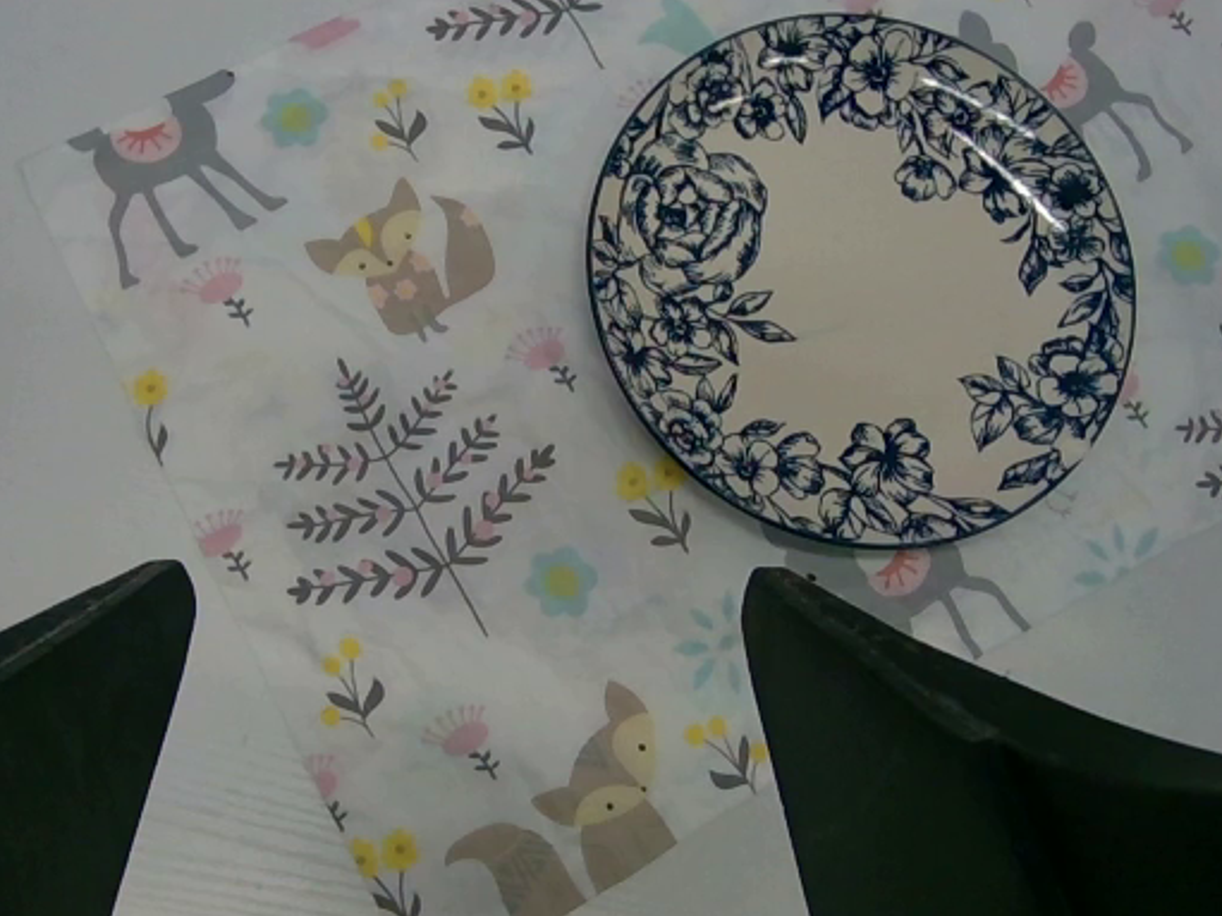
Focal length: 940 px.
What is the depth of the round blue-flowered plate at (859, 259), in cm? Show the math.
Physical span ≈ 21.7 cm
Opposite edges: (664, 82), (1062, 479)
Span in pixels = sqrt((1062 - 664)^2 + (479 - 82)^2) = 562 px
Distance = focal length * physical span / span in pixels = 940 * 21.7 / 562 = 36.3 cm
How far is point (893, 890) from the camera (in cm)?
9.6
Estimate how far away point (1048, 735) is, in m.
0.080
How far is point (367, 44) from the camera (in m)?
0.382
